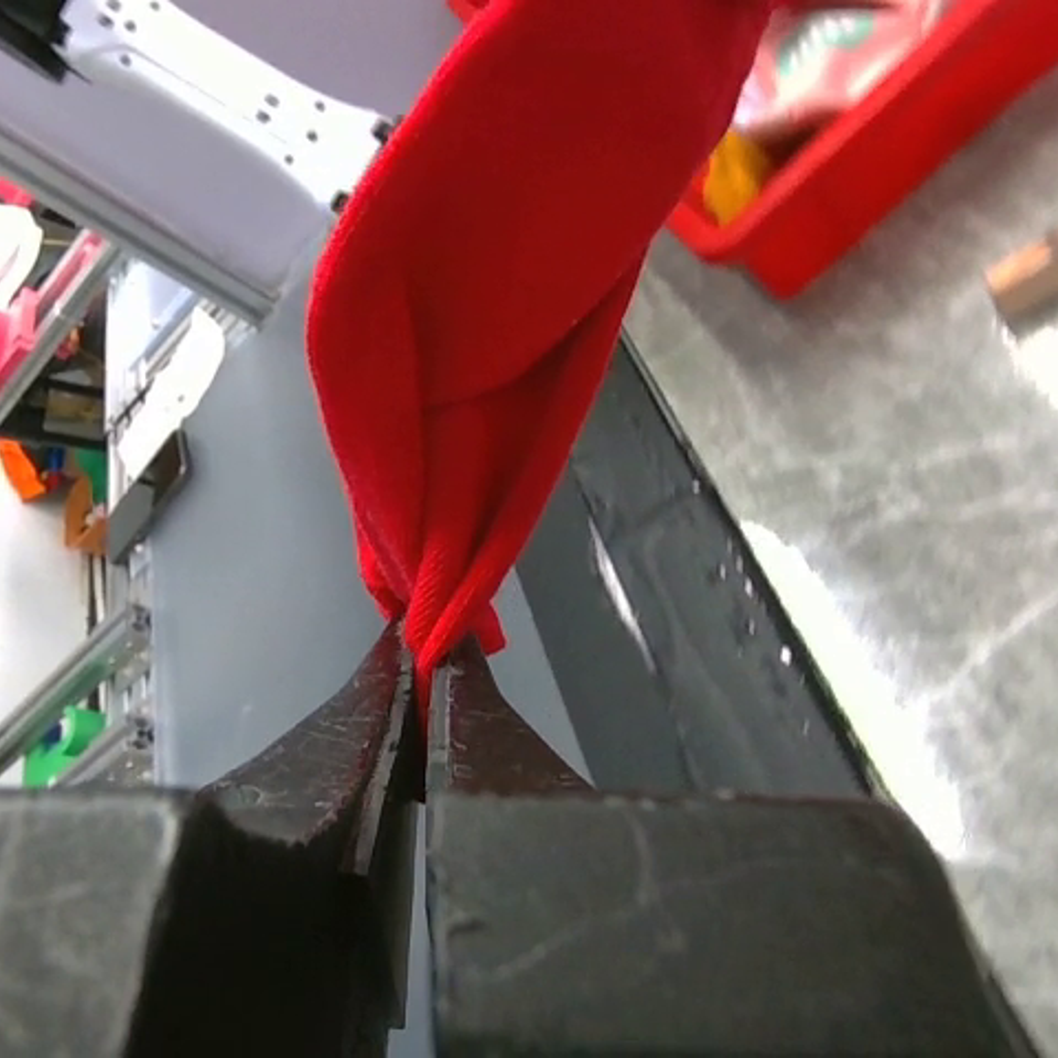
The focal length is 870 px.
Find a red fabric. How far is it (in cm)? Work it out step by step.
Pixel: (486, 247)
Edge pixels: (338, 225), (613, 345)
Size in the image = √((613 − 338)² + (345 − 225)²) = 300 px
True size ≈ 4.5 cm
Depth = focal length × true size ÷ size in the image = 870 × 4.5 ÷ 300 = 13.1 cm
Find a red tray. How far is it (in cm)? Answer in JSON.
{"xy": [990, 45], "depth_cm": 37.3}
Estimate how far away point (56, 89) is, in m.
0.687
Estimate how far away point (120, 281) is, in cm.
121.1
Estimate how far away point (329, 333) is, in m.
0.119
